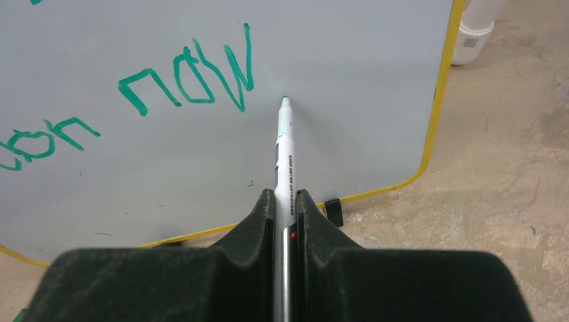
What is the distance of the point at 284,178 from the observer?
13.3 cm

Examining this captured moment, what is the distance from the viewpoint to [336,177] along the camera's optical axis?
0.694 feet

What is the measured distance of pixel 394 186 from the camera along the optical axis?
0.745 ft

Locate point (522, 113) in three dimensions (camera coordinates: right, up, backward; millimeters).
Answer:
(226, 50, -279)

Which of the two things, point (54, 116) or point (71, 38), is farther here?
point (54, 116)

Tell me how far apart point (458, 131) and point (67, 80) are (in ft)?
1.00

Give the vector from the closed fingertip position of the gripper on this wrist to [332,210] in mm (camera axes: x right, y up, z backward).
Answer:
(37, -11, -90)

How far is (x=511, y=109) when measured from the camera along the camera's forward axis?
0.927 feet

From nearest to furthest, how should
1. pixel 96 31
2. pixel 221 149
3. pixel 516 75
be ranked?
pixel 96 31, pixel 221 149, pixel 516 75

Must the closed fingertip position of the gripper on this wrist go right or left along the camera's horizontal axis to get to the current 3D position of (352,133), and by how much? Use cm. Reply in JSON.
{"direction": "right", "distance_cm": 4.1}

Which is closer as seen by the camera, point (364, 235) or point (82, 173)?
point (82, 173)

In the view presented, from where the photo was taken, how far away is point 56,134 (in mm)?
162

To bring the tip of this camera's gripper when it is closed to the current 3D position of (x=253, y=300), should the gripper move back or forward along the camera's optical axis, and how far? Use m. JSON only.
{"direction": "back", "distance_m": 0.091}

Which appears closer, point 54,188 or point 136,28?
point 136,28

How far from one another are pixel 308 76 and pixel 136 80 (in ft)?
0.28

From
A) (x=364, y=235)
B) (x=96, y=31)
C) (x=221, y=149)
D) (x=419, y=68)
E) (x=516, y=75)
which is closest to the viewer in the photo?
(x=96, y=31)

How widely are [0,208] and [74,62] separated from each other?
0.482 ft

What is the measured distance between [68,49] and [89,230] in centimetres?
15.8

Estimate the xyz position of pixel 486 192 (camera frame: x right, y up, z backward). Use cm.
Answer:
(17.5, -2.4, -25.7)

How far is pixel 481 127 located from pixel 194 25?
27.6cm

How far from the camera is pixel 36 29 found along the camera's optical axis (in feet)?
0.40

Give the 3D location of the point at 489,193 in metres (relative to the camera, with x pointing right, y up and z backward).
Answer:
(0.177, -0.025, -0.256)

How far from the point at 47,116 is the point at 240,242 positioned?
0.14 metres

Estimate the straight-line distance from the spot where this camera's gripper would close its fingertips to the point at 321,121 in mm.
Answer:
61

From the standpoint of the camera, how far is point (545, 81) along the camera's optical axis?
0.29m

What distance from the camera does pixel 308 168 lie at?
7.95 inches

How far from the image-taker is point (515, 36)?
1.030 feet
